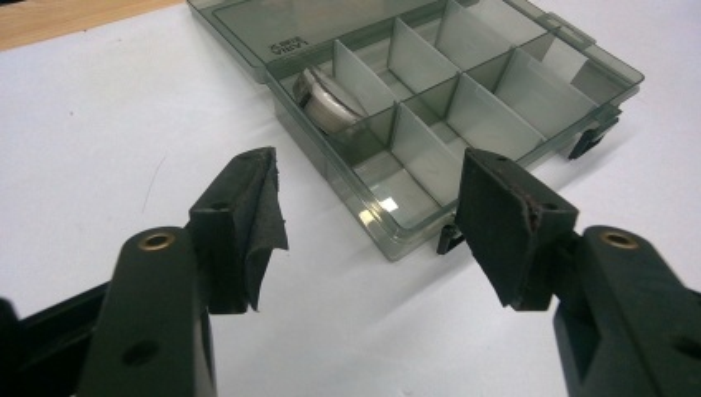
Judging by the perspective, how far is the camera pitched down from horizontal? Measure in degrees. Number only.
58
